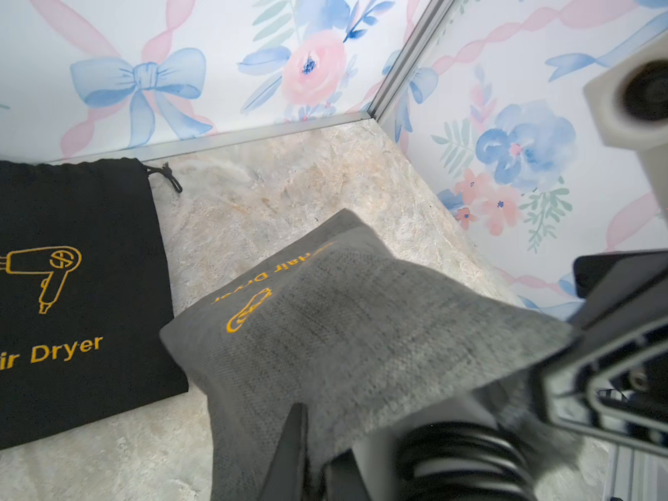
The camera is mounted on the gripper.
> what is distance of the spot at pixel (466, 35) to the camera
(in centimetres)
The spot at pixel (466, 35) sits about 53.9 cm away.
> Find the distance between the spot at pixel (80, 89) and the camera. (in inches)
10.8 in.
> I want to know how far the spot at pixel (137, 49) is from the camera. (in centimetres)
The spot at pixel (137, 49) sits about 28.3 cm away.
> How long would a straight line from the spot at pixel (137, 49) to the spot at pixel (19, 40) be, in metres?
I'd say 0.092 m.
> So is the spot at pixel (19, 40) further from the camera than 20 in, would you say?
no
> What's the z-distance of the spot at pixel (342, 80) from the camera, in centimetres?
Somewhere near 54.4 cm.
